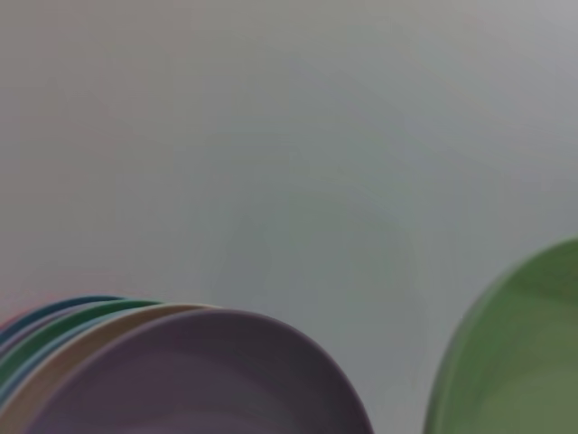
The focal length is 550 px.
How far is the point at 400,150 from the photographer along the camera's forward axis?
559mm

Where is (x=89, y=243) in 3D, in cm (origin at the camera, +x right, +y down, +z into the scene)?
(-15.4, 1.9, 44.3)

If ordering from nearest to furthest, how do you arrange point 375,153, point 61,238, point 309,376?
point 309,376 → point 61,238 → point 375,153

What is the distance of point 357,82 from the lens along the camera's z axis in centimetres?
55.3

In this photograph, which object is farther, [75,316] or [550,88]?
[550,88]

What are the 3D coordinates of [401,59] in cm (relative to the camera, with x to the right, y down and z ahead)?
(12.3, -16.6, 57.4)

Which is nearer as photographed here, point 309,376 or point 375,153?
point 309,376

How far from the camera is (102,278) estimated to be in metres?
0.442

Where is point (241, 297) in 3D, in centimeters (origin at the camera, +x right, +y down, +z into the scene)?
(-3.6, 6.9, 48.0)

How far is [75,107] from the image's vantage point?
1.480ft

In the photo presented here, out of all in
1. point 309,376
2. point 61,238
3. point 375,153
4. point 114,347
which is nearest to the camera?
point 114,347

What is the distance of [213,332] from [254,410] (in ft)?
0.193

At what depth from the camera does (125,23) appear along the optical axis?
474 millimetres

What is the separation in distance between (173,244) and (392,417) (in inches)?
10.16

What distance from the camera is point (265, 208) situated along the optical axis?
500 mm

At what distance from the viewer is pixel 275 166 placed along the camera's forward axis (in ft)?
1.673

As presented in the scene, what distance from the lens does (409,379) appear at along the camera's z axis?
1.727 feet

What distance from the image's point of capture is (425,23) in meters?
0.590

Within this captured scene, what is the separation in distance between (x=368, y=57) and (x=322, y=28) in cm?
5.5

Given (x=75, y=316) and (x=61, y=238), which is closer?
(x=75, y=316)

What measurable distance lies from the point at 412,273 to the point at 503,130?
198 millimetres

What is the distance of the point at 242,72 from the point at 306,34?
0.263 feet

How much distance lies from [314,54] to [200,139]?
148 millimetres
